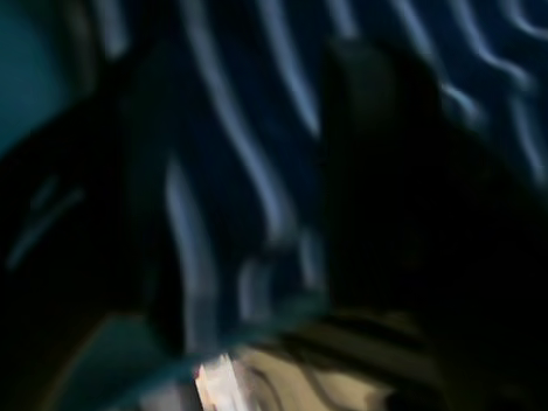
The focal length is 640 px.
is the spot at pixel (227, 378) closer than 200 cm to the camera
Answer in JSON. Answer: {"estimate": true}
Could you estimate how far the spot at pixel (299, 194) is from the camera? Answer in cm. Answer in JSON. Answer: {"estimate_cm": 21.2}
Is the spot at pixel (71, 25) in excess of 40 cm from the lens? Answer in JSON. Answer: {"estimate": false}
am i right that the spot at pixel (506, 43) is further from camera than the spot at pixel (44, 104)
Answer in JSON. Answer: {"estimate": true}
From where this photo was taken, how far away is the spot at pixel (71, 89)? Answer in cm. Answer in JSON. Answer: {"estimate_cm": 18.8}
